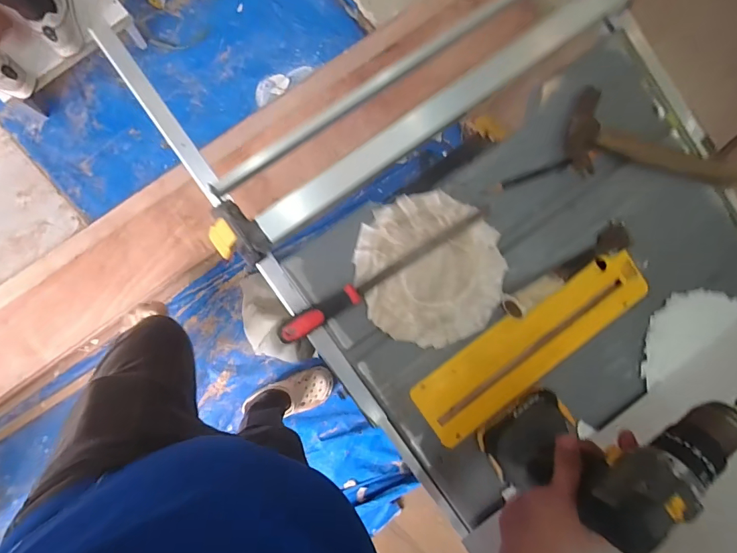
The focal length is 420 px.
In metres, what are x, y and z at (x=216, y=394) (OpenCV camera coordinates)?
(-0.486, 0.375, 1.316)

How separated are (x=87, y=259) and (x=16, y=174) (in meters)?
0.344

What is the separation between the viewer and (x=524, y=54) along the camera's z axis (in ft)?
1.551

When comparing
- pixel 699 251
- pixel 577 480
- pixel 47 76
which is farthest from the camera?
pixel 47 76

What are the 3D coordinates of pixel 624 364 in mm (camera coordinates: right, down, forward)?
(349, 121, 588)

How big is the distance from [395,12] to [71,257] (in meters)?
1.311

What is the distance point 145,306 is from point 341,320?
33.51 inches

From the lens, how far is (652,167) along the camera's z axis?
0.592 m

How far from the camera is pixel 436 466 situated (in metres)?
0.545

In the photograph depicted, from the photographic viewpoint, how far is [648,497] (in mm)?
341

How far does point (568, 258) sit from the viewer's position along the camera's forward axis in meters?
0.573

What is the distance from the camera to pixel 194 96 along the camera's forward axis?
1317 mm

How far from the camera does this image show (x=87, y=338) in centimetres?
121.3

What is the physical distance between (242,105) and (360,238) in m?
1.039

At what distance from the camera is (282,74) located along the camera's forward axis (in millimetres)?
1372

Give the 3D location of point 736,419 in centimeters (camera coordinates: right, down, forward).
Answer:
(31.2, 12.1, 36.9)

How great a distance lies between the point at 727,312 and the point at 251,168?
66.6 cm

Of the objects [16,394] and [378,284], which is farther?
[16,394]

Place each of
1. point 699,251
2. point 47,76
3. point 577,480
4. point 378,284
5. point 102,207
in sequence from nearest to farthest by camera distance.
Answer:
point 577,480 → point 378,284 → point 699,251 → point 47,76 → point 102,207

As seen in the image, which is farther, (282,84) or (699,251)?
(282,84)

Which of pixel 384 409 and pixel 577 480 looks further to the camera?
pixel 384 409

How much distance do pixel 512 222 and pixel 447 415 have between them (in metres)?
0.264

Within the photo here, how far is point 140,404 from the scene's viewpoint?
50.7cm
